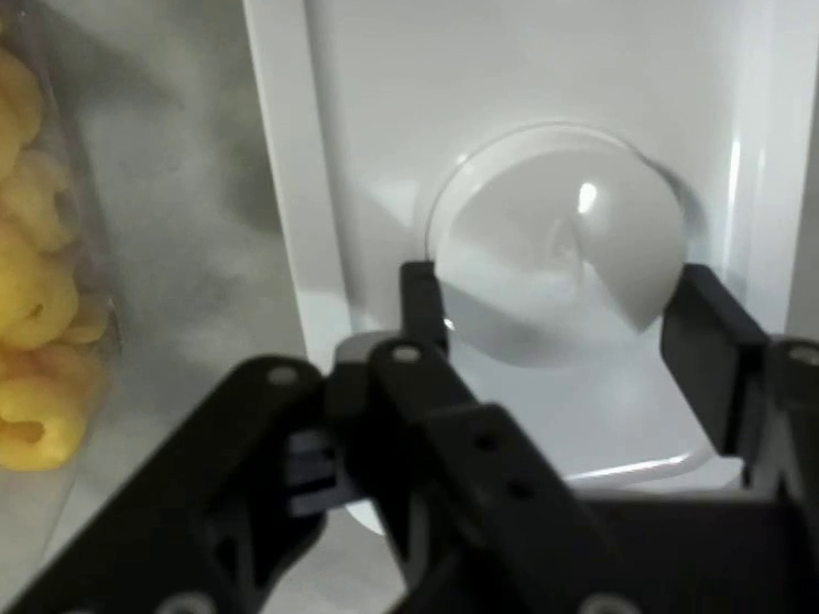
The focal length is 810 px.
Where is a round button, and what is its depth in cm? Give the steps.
Position in the image: (558, 249)
Edge pixels: (428, 245), (685, 245)
Span in the image = 685 - 428 = 257 px
Physical span ≈ 5.1 cm
Depth = focal length × physical span / span in the image = 810 × 5.1 / 257 = 16.1 cm
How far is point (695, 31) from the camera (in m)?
0.154
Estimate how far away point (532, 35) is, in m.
0.151
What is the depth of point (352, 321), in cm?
17.1
